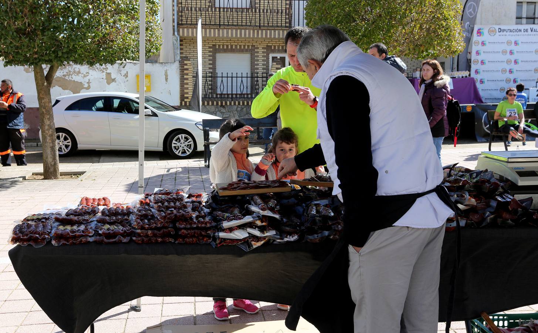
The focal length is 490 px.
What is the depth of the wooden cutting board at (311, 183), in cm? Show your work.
Opposite edges: (290, 182), (333, 185)
Real size ≈ 24.5 cm
Apparent size = √((333 - 290)² + (185 - 182)²) = 43 px
Depth = focal length × real size / apparent size = 490 × 24.5 / 43 = 279.2 cm
